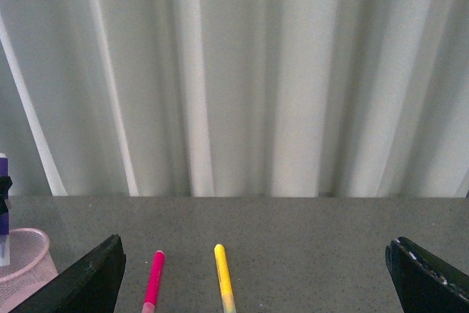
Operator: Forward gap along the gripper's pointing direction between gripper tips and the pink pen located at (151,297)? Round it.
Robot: 21 centimeters
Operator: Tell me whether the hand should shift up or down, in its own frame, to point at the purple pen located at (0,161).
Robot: Down
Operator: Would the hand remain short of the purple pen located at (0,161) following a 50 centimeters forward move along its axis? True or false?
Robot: False
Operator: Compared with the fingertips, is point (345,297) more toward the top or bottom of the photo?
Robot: Bottom
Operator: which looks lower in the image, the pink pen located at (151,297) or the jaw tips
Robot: The pink pen located at (151,297)
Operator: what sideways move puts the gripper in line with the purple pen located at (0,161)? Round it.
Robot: Left: 26 centimeters
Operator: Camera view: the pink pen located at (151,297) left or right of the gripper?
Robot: Left
